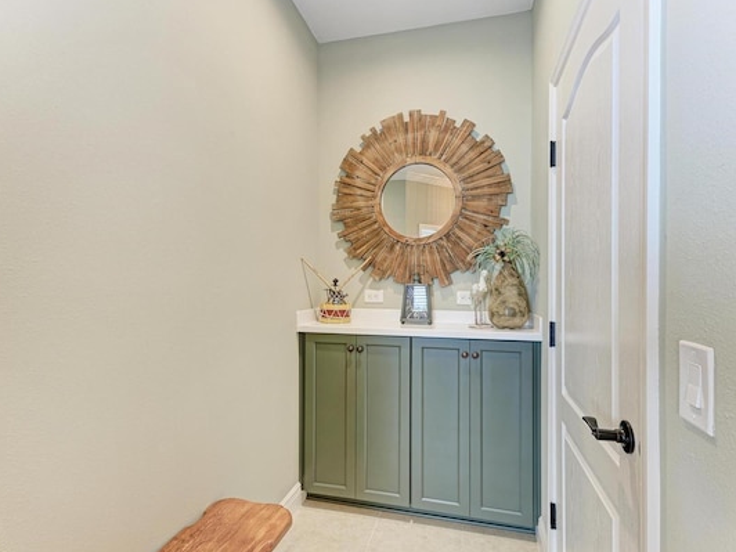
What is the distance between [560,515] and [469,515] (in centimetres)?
68

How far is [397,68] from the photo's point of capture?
8.03ft

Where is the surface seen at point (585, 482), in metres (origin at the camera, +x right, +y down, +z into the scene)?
(0.65, 0.62, 1.05)

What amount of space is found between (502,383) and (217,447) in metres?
1.38

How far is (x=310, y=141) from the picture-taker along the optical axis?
2.46 meters

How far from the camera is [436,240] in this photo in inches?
92.0

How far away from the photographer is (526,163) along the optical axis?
7.30ft

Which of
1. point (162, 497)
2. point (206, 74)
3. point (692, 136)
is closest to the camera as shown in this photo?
point (692, 136)

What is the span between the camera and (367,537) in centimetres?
187

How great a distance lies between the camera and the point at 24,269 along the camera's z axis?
34.5 inches

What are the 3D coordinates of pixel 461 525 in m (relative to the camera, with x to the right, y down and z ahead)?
(0.51, 1.35, 1.94)

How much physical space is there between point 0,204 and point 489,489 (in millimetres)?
2198

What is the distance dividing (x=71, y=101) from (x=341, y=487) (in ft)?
6.95

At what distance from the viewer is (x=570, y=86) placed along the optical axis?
124cm

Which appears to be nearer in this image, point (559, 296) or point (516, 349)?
point (559, 296)

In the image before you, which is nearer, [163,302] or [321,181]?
[163,302]

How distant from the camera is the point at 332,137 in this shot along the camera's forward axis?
8.42 feet

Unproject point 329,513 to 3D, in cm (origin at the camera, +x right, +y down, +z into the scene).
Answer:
(-21, 136, 208)

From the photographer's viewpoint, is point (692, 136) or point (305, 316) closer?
point (692, 136)

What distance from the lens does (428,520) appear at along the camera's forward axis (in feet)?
6.52

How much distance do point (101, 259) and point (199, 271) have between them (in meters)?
0.39

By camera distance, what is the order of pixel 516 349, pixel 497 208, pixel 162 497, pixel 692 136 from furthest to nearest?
pixel 497 208 > pixel 516 349 > pixel 162 497 > pixel 692 136

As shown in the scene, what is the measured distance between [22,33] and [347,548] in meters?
2.22
